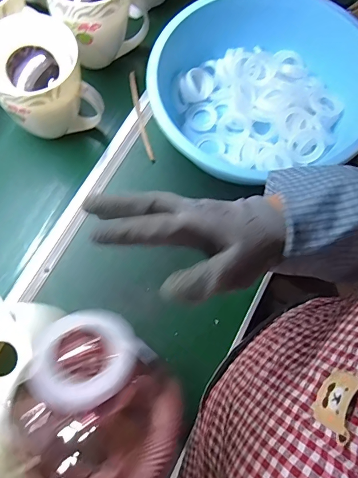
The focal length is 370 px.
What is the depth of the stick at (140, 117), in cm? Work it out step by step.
Opposite edges: (130, 72), (151, 162)
Actual size ≈ 18.2 cm
Apparent size = √((151 − 130)² + (162 − 72)²) = 92 px
Distance = focal length × actual size ÷ apparent size = 370 × 18.2 ÷ 92 = 73.2 cm
